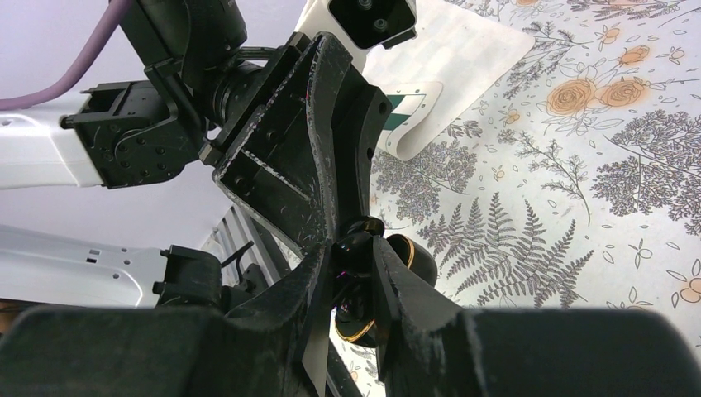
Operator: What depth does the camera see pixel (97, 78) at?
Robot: Approximately 54.0 cm
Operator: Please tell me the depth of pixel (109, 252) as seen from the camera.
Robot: Approximately 36.0 cm
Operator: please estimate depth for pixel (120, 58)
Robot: Approximately 54.2 cm
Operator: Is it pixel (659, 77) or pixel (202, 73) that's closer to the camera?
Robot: Pixel (202, 73)
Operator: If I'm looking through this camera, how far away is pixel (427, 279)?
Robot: Approximately 15.8 cm
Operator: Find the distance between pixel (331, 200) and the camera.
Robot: Approximately 16.5 cm
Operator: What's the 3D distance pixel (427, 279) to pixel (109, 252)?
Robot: Approximately 34.6 cm
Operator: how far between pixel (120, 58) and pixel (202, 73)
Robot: Approximately 42.4 cm
